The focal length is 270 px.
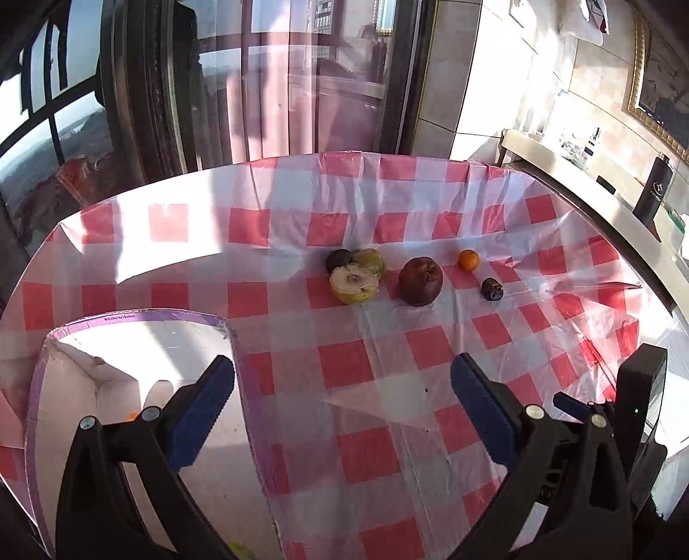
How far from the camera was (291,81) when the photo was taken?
42.6 cm

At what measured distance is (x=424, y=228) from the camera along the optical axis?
0.43 metres

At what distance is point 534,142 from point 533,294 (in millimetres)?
375

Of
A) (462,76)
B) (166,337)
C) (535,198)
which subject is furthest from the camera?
(535,198)

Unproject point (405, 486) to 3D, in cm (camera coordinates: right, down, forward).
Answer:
(6.3, 20.6, 20.8)

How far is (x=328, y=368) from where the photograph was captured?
296mm

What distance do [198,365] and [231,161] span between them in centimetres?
44.3

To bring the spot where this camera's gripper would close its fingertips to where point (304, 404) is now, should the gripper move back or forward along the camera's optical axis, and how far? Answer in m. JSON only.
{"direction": "forward", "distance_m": 0.134}

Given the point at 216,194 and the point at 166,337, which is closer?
the point at 166,337

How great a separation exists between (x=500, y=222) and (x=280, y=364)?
465 millimetres

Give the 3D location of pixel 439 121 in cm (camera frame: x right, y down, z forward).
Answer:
(19.9, -33.3, 44.7)

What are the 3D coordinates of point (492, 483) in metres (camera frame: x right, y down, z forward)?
(0.170, 0.227, 0.201)

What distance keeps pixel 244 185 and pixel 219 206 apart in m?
0.04

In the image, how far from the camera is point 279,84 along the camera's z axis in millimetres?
424

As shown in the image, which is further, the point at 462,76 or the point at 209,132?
the point at 209,132

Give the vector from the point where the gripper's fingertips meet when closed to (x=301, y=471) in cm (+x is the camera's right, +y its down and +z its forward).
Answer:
(-4.1, 15.1, 8.3)

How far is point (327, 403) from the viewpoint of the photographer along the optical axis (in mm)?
268

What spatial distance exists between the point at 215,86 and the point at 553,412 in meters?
0.80

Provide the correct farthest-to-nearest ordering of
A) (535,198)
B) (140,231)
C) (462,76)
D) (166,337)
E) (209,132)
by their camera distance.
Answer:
1. (209,132)
2. (535,198)
3. (462,76)
4. (140,231)
5. (166,337)

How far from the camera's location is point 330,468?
0.22m

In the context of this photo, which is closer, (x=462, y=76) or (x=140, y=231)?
(x=140, y=231)

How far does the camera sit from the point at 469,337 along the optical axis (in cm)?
33.8

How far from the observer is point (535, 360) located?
0.32m

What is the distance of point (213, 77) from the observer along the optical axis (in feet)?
1.17

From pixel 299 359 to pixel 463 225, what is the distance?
365mm

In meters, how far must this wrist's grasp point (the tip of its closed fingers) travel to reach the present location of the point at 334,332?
0.20

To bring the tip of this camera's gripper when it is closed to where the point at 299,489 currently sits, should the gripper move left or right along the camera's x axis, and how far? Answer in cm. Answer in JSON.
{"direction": "left", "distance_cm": 4.3}
